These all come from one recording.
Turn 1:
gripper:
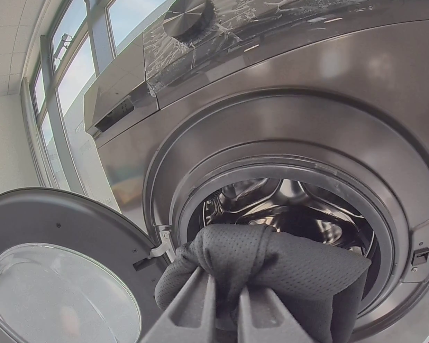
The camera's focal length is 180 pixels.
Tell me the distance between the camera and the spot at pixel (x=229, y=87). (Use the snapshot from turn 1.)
16.5 centimeters or so.

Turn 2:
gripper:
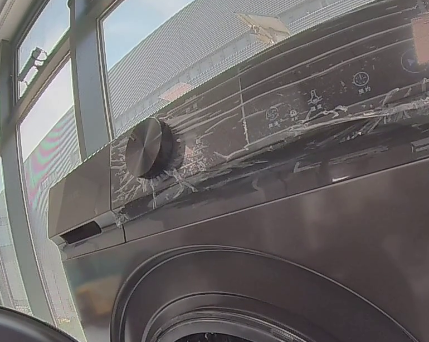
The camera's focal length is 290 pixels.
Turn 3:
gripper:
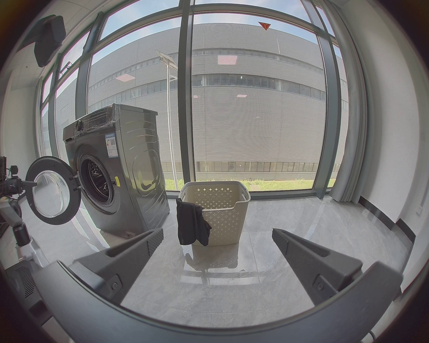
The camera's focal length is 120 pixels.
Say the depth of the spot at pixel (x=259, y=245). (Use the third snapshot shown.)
That's 64.8 centimeters.

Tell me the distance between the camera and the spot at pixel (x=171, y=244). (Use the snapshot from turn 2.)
The depth is 28.0 centimeters.

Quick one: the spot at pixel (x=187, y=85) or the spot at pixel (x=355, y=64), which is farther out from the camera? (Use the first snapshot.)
That would be the spot at pixel (x=187, y=85).

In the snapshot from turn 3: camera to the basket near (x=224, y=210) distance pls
About 55.4 centimeters from the camera.

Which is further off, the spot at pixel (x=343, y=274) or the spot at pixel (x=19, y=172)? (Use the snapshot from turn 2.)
The farther one is the spot at pixel (x=19, y=172).

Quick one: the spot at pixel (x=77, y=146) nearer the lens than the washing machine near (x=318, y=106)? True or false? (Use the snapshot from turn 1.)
False

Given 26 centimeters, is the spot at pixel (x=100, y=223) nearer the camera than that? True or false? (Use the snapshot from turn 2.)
False

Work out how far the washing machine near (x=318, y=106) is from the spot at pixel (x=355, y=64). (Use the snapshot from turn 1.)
Roughly 4.9 centimeters in a straight line.

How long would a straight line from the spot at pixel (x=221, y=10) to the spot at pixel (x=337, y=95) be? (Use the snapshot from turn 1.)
They're about 13.7 centimeters apart.

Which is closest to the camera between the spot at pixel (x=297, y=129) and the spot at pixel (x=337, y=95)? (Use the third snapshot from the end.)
That would be the spot at pixel (x=337, y=95).

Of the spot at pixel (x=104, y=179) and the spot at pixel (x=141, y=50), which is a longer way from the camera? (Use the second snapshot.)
Looks like the spot at pixel (x=141, y=50).

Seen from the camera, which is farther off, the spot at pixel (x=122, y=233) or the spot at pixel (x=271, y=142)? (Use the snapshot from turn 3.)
Farther: the spot at pixel (x=271, y=142)

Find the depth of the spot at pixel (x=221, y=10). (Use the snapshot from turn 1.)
That's 13.8 centimeters.

